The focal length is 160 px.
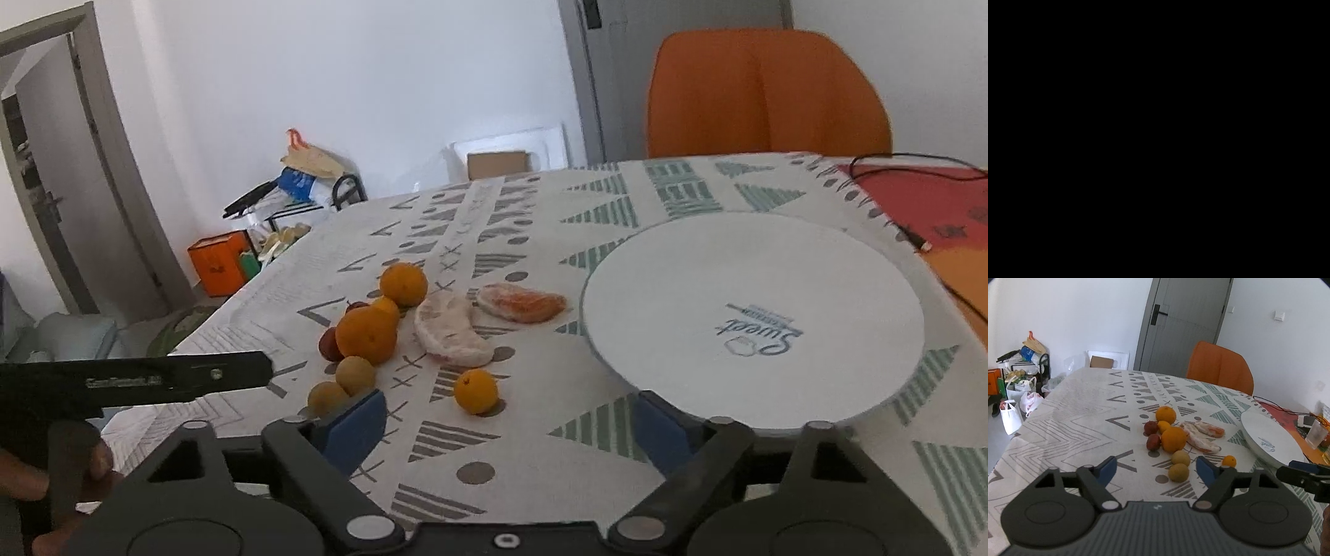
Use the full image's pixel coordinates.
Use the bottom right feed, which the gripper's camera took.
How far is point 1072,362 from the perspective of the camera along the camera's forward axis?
4.438ft

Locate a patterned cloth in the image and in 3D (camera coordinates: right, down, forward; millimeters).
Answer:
[1084, 419], at (-132, -3, 265)

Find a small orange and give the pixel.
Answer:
(1229, 461)

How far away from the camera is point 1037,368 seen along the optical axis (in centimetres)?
124.0

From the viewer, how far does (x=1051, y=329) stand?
1225 mm

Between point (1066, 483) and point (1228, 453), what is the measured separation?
10.90 inches

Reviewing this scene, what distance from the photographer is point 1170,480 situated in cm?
20.7

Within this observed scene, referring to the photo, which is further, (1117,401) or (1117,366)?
(1117,366)

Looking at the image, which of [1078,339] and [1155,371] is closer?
[1078,339]

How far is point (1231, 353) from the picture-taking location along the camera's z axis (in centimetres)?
86.1

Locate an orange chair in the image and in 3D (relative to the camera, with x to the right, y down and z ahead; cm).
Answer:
[1221, 370], at (38.0, -30.5, 87.1)

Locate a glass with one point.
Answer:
(1315, 435)

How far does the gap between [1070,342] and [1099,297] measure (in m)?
0.573

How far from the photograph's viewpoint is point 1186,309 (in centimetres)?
140.1

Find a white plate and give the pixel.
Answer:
(1267, 438)

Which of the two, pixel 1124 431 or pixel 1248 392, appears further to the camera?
pixel 1248 392

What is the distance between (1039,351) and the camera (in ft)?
3.925

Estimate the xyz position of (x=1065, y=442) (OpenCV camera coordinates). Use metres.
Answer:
(-0.140, 0.033, 0.213)

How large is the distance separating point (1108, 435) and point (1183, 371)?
68.19 inches

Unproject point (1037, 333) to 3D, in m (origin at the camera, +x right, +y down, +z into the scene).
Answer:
(-1.340, -0.976, 1.192)

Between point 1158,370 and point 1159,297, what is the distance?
850 millimetres

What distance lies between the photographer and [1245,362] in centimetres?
86.6
